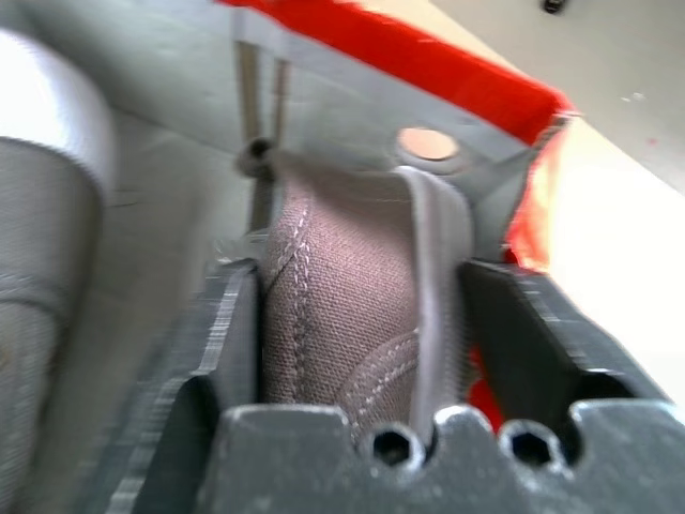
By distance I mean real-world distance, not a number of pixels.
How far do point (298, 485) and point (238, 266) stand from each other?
0.164 ft

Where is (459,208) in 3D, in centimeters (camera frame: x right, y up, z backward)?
(3.1, 1.2, -10.6)

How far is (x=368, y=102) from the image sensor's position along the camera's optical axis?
10.3 cm

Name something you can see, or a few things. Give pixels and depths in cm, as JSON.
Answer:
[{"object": "grey shoe", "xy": [343, 311], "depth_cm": 8.7}]

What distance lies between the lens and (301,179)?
112mm

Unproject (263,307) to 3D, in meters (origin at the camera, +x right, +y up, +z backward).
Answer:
(-0.015, -0.011, -0.087)

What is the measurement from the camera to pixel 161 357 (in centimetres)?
6.3

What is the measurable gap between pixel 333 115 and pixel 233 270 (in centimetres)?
5.1

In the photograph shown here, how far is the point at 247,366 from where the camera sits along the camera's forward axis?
2.92 inches

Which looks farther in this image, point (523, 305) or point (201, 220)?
point (201, 220)

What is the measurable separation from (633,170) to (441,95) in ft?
0.378

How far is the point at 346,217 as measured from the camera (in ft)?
0.333

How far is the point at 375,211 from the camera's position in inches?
4.09

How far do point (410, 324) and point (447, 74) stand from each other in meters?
0.054

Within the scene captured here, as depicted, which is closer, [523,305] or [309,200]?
[523,305]

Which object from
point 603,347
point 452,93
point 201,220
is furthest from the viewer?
point 201,220

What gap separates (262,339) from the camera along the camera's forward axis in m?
0.084

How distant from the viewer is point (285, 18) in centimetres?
9.3
